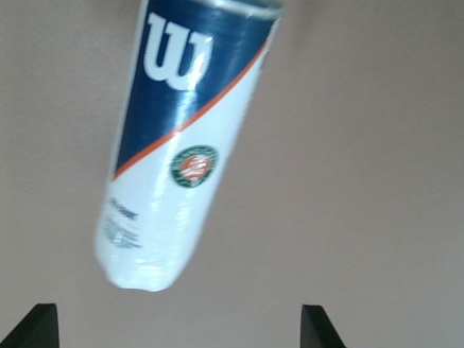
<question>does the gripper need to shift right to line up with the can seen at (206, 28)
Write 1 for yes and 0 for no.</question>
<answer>1</answer>
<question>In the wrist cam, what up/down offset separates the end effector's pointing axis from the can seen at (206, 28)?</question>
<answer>Up: 127 millimetres.</answer>
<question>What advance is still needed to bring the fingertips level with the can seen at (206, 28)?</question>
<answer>38 millimetres.</answer>
